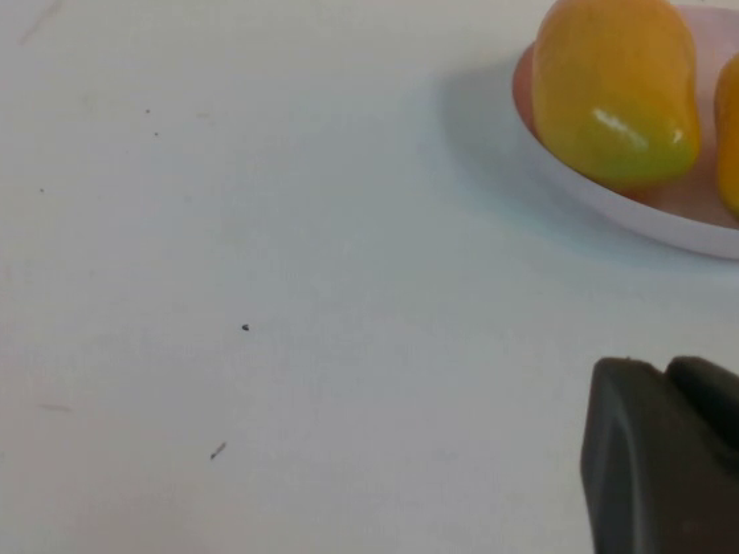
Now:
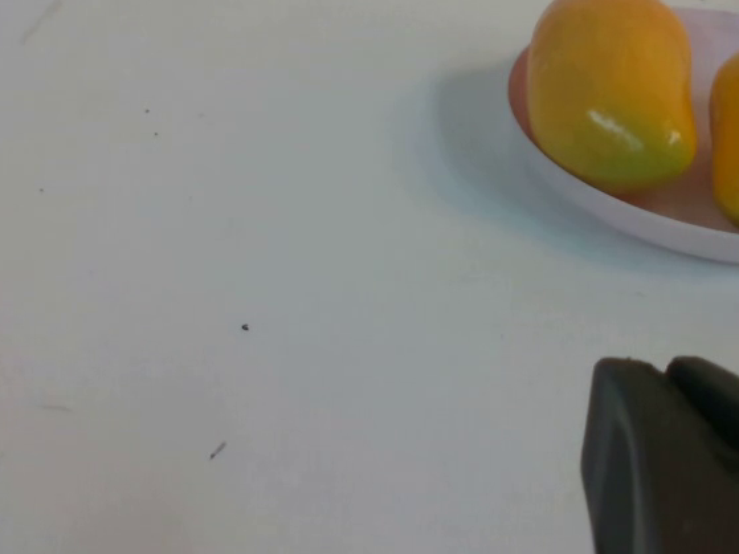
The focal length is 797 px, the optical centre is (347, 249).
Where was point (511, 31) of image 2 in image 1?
[514, 30]
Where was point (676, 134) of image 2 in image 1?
[680, 132]
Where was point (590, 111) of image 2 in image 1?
[594, 110]
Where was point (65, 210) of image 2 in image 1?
[67, 209]
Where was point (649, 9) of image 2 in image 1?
[653, 7]
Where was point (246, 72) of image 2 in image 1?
[249, 71]
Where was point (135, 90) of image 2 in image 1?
[137, 90]
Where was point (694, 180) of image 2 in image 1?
[699, 179]
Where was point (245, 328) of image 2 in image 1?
[246, 328]
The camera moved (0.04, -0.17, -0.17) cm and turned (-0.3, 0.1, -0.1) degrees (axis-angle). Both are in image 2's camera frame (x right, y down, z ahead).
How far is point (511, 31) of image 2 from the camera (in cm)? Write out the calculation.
Same point in image 1: (514, 30)
Lens distortion: small
Without the rotation = (514, 30) rotated by (0.3, -0.1, 0.1) degrees = (513, 26)
Disparity in y = 26 - 31 = -5 px, too small to triangulate
Depth: about 43.7 cm
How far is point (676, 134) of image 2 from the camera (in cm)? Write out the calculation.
Same point in image 1: (680, 132)
Lens distortion: small
Without the rotation = (680, 132) rotated by (0.3, -0.1, 0.1) degrees = (679, 128)
Disparity in y = 128 - 134 = -6 px, too small to triangulate
Depth: about 29.3 cm
